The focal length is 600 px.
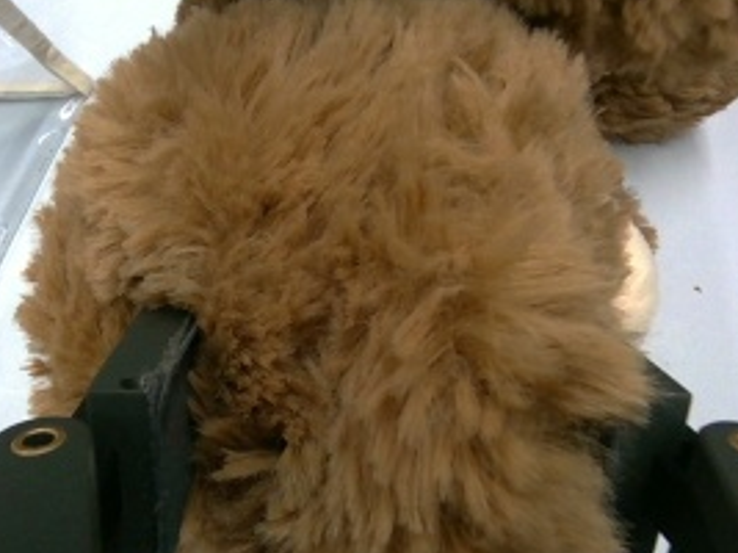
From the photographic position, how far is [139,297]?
0.271 feet

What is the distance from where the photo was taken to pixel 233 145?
8.5 cm

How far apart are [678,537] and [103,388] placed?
67 mm

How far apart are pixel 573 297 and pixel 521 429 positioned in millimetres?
18

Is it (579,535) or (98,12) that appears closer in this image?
(579,535)

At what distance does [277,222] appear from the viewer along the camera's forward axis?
0.264 ft

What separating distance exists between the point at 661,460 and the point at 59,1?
38.0 cm

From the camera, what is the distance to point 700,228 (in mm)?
217

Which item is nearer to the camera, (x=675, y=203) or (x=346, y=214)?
(x=346, y=214)

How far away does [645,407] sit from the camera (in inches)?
2.70

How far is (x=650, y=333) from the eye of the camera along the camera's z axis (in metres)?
0.197

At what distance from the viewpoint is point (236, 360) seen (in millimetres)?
78

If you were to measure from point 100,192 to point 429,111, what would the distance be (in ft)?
0.163

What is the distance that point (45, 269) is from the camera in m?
0.091

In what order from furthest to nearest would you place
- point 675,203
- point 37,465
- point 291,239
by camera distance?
point 675,203, point 291,239, point 37,465

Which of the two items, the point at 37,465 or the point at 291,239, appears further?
the point at 291,239

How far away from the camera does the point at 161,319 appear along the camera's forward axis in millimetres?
80

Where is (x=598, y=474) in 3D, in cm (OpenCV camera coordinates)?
(2.6, 2.2, 7.0)

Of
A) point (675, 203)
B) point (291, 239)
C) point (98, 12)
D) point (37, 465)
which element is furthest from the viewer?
point (98, 12)

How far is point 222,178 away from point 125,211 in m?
0.015

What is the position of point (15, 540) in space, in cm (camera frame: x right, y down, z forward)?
(-3.1, 2.3, 4.8)

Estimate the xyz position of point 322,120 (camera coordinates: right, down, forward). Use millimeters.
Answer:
(-7, -23, 87)
